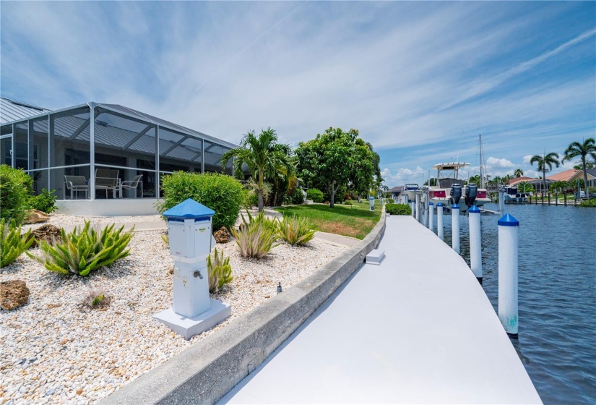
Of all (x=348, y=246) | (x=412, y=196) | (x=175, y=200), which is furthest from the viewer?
(x=412, y=196)

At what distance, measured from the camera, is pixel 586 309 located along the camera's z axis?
493 centimetres

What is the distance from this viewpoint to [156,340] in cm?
249

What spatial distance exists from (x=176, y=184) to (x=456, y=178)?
24.5m

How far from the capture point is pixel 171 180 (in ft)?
19.6

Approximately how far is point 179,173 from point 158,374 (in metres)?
5.06

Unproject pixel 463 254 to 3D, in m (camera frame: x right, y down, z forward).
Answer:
(5.40, 1.71, 9.28)

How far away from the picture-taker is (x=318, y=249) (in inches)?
257

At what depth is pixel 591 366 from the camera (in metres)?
3.17

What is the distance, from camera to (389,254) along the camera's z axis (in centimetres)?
738

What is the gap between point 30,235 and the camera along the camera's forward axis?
4.27 m

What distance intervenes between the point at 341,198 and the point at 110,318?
24878 mm

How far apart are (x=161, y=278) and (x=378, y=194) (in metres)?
62.5

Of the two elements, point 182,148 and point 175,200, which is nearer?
point 175,200

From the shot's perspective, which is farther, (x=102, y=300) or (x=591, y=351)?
(x=591, y=351)

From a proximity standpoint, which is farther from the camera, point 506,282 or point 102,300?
point 506,282

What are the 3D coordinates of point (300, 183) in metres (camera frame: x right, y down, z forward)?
(0.16, -1.37, 20.38)

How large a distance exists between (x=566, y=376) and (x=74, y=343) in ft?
15.4

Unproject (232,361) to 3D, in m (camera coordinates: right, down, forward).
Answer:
(-0.51, 1.22, 2.19)

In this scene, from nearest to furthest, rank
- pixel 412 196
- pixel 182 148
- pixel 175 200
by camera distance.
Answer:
pixel 175 200 → pixel 182 148 → pixel 412 196

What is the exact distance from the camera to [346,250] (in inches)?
264

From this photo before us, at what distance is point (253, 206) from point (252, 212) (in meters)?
1.88

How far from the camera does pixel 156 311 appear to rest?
299cm
